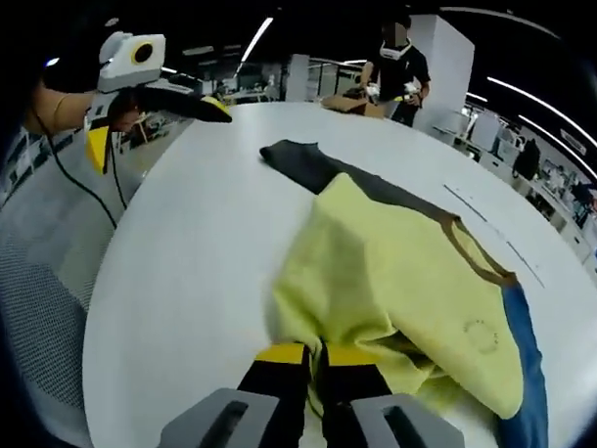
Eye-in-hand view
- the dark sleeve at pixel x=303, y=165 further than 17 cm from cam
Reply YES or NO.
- YES.
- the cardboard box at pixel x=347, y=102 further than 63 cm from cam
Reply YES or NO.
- YES.
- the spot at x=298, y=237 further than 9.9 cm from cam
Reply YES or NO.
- YES.
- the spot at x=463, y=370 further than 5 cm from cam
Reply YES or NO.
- YES.
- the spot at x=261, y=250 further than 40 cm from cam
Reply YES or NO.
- NO.
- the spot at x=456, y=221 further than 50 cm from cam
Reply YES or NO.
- NO.
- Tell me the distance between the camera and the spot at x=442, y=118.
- ~192.0 cm.
